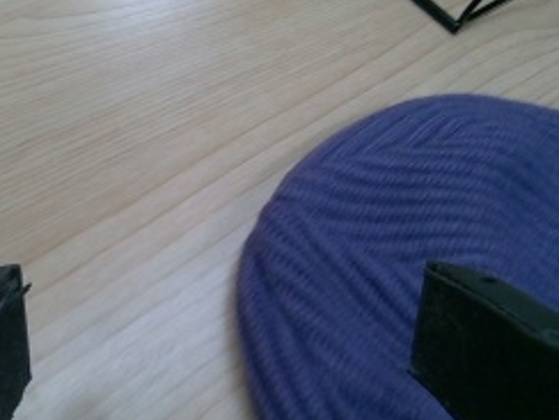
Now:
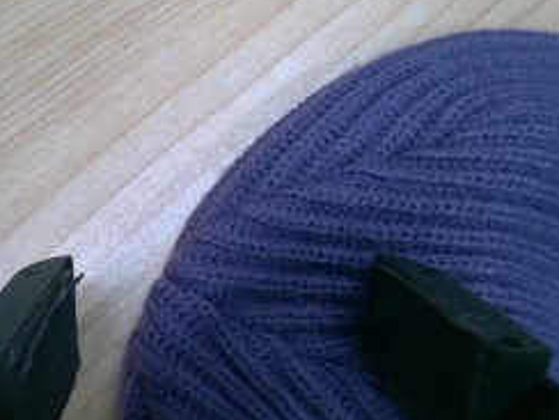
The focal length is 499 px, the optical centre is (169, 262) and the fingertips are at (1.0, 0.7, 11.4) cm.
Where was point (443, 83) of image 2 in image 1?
[442, 111]
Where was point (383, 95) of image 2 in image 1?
[405, 118]
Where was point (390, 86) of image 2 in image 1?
[409, 114]
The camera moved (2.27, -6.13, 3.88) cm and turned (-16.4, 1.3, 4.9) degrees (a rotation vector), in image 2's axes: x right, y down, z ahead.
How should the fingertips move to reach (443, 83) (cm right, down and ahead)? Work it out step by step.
Match in image 1: (442, 111)
Lens distortion: small
Corrected for the turn = (442, 111) rotated by (16.4, -1.3, -4.9) degrees = (445, -89)
Parallax in y = -89 − 83 = -172 px
Pixels from centre = -89 − 262 = -351 px
Depth = (focal length × move down − pixels from centre × move ahead) ÷ parallax = (499 × (-6.13) − (-351) × 3.88) ÷ (-172) = (-3058.87 − (-1361.88)) ÷ (-172) = -1696.99 ÷ (-172) = 9.9 cm
Right of the camera = (x − centre x) × depth ÷ focal length = (443 − 169) × 9.9 ÷ 499 = 5.4 cm
Down from the camera = (y − centre y) × depth ÷ focal length = (83 − 262) × 9.9 ÷ 499 = -3.6 cm
Offset = (right, down, depth) − fingertips = (5.4, -3.6, 9.9) − (1.0, 0.7, 11.4) = (4.4, -4.3, -1.5) cm
If I closed now, would that point be between the fingertips? no
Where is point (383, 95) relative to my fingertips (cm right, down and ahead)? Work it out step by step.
Match in image 1: (405, 118)
Lens distortion: small
Corrected for the turn = (405, 118) rotated by (16.4, -1.3, -4.9) degrees = (403, -76)
Parallax in y = -76 − 95 = -171 px
Pixels from centre = -76 − 262 = -338 px
Depth = (focal length × move down − pixels from centre × move ahead) ÷ parallax = (499 × (-6.13) − (-338) × 3.88) ÷ (-171) = (-3058.87 − (-1311.44)) ÷ (-171) = -1747.43 ÷ (-171) = 10.2 cm
Right of the camera = (x − centre x) × depth ÷ focal length = (383 − 169) × 10.2 ÷ 499 = 4.4 cm
Down from the camera = (y − centre y) × depth ÷ focal length = (95 − 262) × 10.2 ÷ 499 = -3.4 cm
Offset = (right, down, depth) − fingertips = (4.4, -3.4, 10.2) − (1.0, 0.7, 11.4) = (3.4, -4.1, -1.2) cm
If I closed now, would that point be between the fingertips? no
